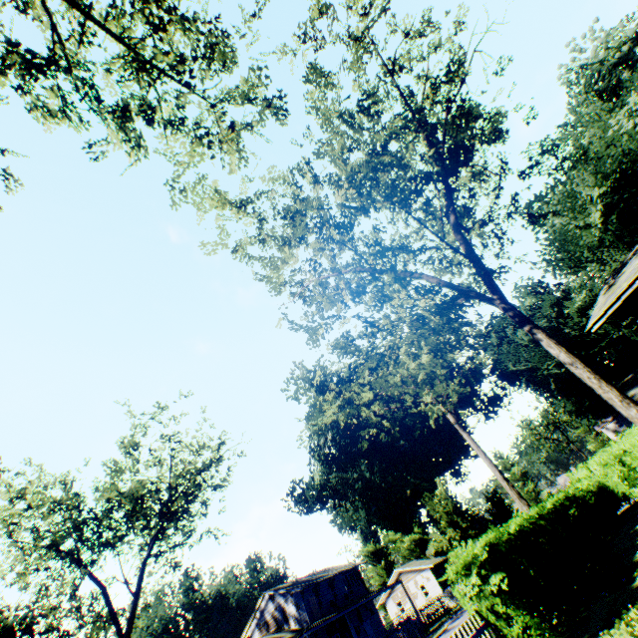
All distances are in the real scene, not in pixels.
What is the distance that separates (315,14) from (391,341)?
615 inches

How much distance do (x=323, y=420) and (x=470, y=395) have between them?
22.9 m

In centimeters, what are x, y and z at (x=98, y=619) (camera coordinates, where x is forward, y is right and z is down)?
(3005, -2080, 2831)

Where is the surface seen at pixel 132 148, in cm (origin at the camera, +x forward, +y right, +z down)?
(823, -482, -441)

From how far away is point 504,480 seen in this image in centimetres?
2327

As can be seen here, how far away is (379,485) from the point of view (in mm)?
36938

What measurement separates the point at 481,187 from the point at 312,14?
42.5 ft

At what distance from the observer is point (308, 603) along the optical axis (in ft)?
109

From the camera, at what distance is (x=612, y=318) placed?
4116 centimetres

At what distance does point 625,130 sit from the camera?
24.8 meters

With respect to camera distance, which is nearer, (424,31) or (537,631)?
(537,631)

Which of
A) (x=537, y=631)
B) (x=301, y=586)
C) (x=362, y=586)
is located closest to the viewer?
(x=537, y=631)

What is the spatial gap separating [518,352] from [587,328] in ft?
155

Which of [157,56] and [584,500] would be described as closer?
[157,56]

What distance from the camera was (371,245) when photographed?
56.1ft

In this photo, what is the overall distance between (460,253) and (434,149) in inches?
207

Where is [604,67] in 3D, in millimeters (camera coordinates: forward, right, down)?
(29750, 26636, -23475)

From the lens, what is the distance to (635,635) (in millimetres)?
5418

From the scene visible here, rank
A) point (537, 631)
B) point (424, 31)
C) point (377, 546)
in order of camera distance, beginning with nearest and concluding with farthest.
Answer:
point (537, 631) < point (424, 31) < point (377, 546)

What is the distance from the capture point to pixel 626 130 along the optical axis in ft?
81.3

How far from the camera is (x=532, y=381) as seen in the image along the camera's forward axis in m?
44.2

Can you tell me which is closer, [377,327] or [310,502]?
[377,327]

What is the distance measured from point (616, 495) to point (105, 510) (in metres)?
40.0
